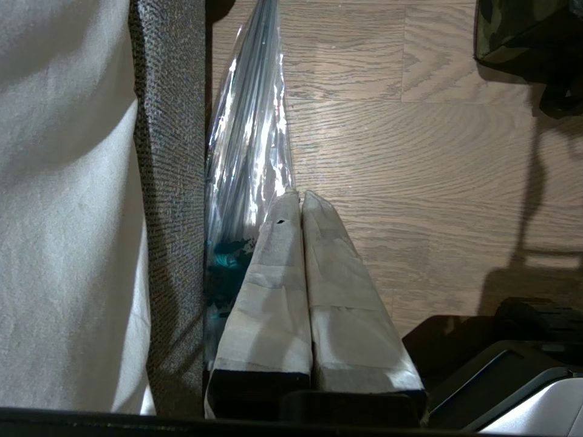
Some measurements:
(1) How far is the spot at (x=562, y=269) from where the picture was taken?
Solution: Depth: 22.9 in.
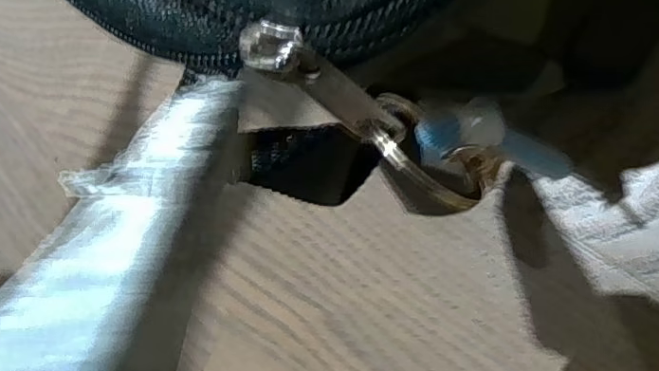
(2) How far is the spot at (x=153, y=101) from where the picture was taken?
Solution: Depth: 13.5 in.
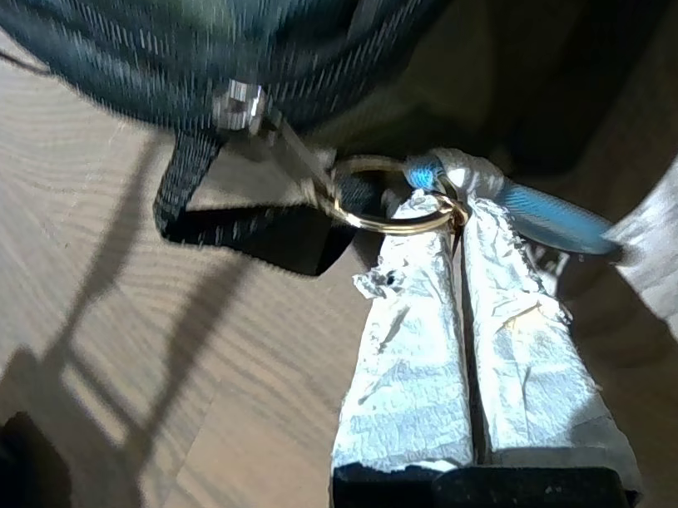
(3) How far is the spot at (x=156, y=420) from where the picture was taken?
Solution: Depth: 13.5 in.
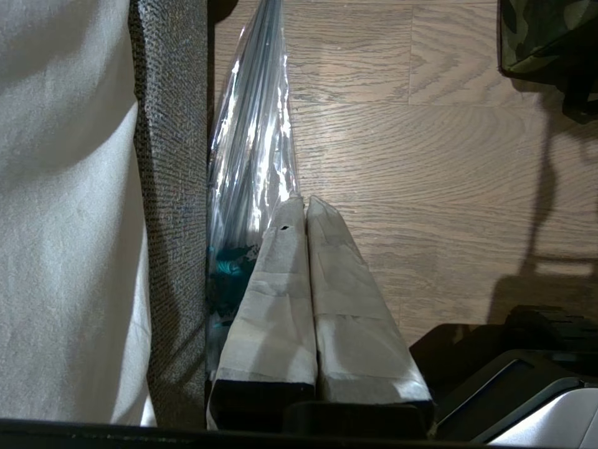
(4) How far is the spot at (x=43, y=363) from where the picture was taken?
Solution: Depth: 4.7 in.
